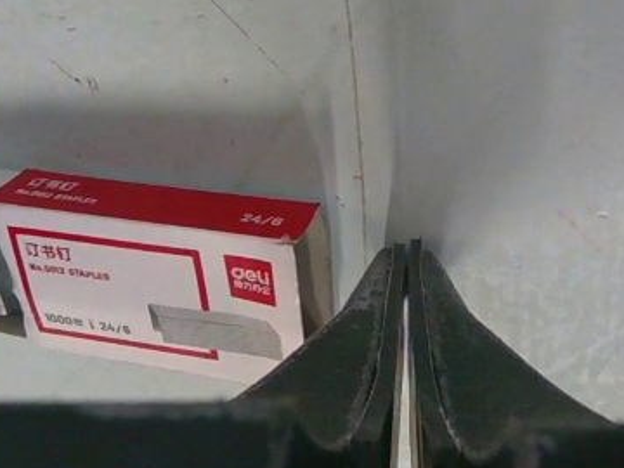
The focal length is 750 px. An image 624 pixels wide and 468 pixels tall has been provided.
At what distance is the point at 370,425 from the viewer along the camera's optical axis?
0.07m

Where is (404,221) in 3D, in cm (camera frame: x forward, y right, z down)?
(14.6, 1.8, -0.3)

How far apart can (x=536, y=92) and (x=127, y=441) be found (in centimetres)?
10.6

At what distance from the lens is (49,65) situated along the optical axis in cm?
15.4

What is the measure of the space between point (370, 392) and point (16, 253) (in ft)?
0.34

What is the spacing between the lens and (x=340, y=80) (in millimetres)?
135

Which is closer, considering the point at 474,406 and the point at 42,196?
the point at 474,406

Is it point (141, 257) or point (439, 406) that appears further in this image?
point (141, 257)

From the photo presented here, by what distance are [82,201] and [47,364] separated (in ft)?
0.22

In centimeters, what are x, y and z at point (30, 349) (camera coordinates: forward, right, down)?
(20.2, -7.0, 2.9)

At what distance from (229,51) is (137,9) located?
0.062 feet

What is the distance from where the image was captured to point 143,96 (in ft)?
0.49

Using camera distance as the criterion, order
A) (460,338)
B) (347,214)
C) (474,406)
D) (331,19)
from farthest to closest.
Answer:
(347,214) > (331,19) > (460,338) > (474,406)

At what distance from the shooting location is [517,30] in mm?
120

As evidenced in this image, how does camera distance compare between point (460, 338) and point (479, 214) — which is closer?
point (460, 338)

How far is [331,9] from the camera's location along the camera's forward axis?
0.13 m

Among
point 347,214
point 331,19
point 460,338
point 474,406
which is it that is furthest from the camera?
point 347,214

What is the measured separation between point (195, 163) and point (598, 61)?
81 millimetres

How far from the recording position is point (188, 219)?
0.15m

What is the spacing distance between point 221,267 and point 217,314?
1.2cm

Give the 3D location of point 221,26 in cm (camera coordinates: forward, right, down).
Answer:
(13.7, -1.6, -3.8)

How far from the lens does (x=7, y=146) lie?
0.554 feet

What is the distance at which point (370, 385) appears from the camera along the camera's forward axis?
0.274 ft
